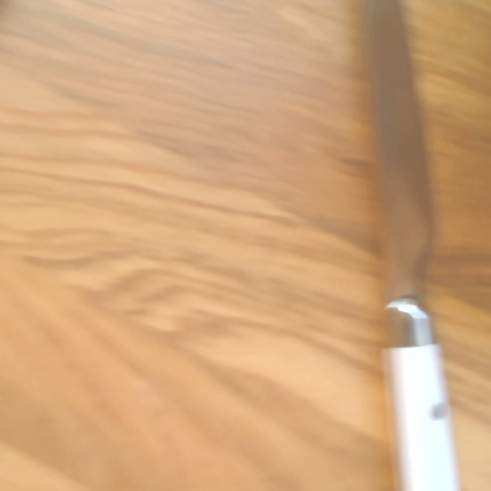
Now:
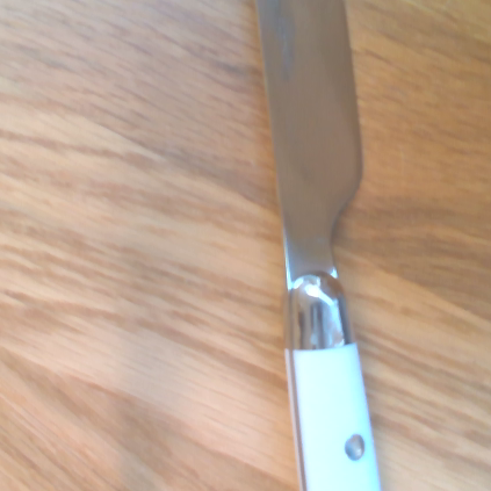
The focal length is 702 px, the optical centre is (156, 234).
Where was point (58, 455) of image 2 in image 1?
[229, 421]
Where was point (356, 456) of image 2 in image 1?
[439, 419]
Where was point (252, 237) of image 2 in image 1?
[361, 274]
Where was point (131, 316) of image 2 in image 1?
[279, 327]
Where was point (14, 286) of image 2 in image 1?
[200, 305]
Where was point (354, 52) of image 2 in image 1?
[430, 152]
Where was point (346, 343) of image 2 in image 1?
[427, 346]
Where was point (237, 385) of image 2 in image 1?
[350, 375]
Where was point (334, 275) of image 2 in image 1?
[417, 301]
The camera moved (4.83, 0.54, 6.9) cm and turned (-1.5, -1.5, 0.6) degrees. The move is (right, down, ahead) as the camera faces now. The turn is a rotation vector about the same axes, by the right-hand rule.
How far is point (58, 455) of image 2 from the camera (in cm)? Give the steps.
Match in image 1: (229, 421)
Lens distortion: small
Without the rotation = (229, 421) rotated by (1.5, 1.5, -0.6) degrees = (249, 401)
Shift in x = 249 − 58 = 191 px
Pixels from centre = 249 − 156 = 93 px
Depth = (focal length × move right − pixels from centre × move ahead) / shift = (702 × 4.83 − 93 × 6.9) / 191 = (3390.66 − 641.7) / 191 = 2748.96 / 191 = 14.4 cm
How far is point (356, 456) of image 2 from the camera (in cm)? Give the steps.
Match in image 1: (439, 419)
Lens distortion: small
Without the rotation = (439, 419) rotated by (1.5, 1.5, -0.6) degrees = (461, 398)
Shift in x = 461 − 356 = 105 px
Pixels from centre = 461 − 156 = 305 px
Depth = (focal length × move right − pixels from centre × move ahead) / shift = (702 × 4.83 − 305 × 6.9) / 105 = (3390.66 − 2104.5) / 105 = 1286.16 / 105 = 12.2 cm
